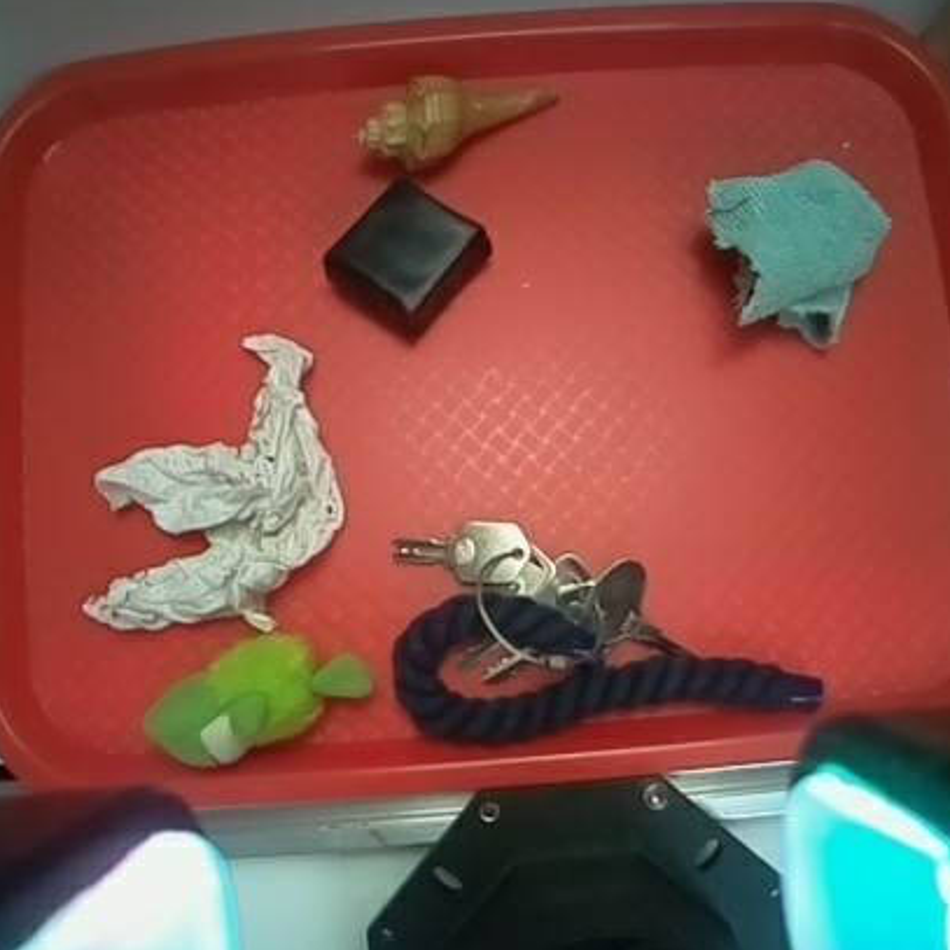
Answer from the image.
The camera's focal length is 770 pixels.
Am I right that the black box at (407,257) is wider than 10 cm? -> No
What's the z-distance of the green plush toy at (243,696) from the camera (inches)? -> 10.6 in
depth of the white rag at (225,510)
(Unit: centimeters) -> 27.4 cm
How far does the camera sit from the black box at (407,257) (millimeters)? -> 280 mm
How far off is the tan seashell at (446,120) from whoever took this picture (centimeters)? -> 28.7 cm
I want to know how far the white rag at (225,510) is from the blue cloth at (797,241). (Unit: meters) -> 0.225 m
